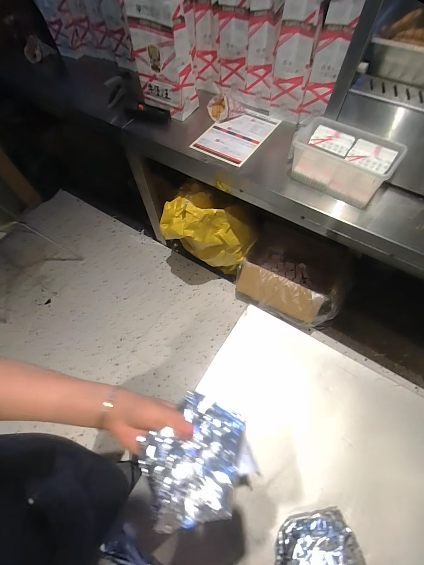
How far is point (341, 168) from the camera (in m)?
0.775
